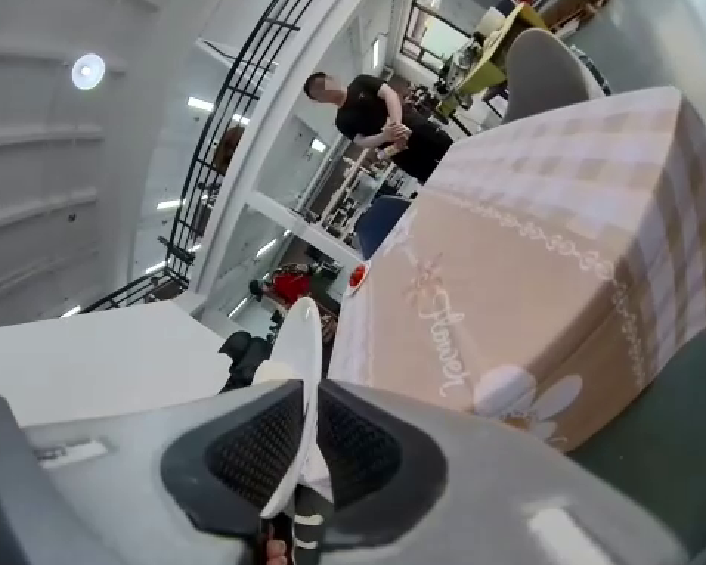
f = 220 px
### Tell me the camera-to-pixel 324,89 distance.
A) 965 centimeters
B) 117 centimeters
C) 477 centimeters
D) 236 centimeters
B

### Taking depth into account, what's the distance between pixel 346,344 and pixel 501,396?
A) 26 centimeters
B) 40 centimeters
B

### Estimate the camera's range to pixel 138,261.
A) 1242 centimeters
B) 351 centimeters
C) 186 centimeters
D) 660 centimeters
B

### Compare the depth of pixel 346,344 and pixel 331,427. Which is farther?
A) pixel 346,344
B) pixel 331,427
A

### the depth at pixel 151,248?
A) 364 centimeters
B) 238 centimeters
A

